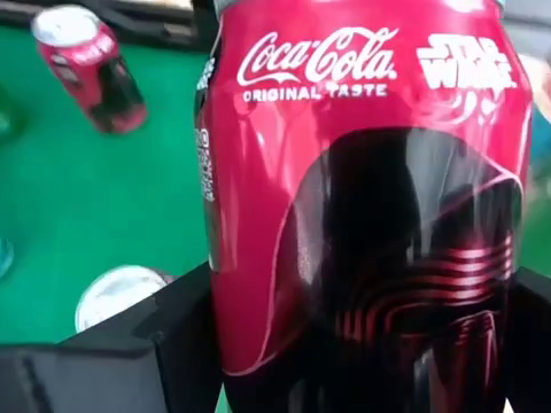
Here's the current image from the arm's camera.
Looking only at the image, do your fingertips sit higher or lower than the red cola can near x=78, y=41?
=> Lower.
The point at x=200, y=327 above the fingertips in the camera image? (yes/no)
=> No.
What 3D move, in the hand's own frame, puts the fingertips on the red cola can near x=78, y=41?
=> Left: 24.3 centimeters, up: 7.5 centimeters, forward: 27.9 centimeters.
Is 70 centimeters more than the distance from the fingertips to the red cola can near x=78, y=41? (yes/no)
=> Yes.
